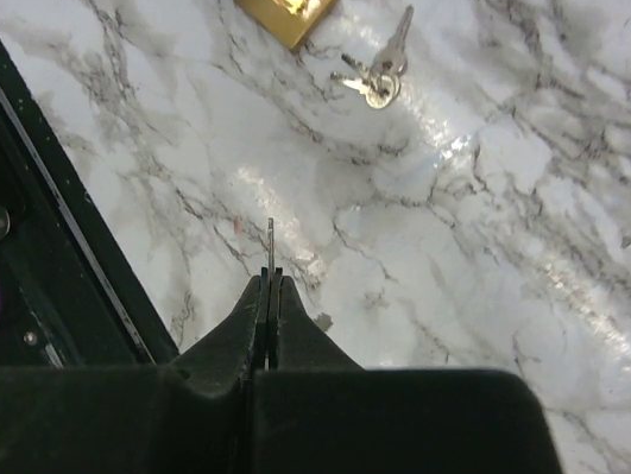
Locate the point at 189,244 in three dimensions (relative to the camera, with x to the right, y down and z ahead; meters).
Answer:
(-0.091, 0.005, 0.332)

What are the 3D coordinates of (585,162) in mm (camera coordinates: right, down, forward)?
(148, -41, 261)

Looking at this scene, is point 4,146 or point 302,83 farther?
point 4,146

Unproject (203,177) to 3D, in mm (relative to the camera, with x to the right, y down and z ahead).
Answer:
(-80, -42, 328)

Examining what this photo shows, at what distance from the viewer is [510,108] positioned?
0.271 m

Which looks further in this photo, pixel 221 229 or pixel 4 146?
pixel 4 146

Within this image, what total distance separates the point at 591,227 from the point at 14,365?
435 millimetres

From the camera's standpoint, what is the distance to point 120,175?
0.347m

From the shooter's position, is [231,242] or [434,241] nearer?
[434,241]

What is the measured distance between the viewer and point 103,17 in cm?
34.9

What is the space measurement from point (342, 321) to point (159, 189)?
6.43 inches

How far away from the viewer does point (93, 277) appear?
1.191 feet

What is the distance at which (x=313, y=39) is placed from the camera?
302 mm

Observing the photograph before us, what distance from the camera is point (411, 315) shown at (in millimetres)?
290

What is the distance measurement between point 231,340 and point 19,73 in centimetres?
40.4

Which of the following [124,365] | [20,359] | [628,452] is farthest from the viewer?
[20,359]

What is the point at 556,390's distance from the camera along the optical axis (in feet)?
0.880

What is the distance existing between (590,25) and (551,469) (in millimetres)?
295

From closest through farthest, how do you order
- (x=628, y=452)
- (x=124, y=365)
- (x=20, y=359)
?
(x=628, y=452), (x=124, y=365), (x=20, y=359)

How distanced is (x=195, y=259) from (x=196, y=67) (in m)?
0.138

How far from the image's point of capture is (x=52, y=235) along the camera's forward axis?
1.211 ft

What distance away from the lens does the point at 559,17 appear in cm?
26.2

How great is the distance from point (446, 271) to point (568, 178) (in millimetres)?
84
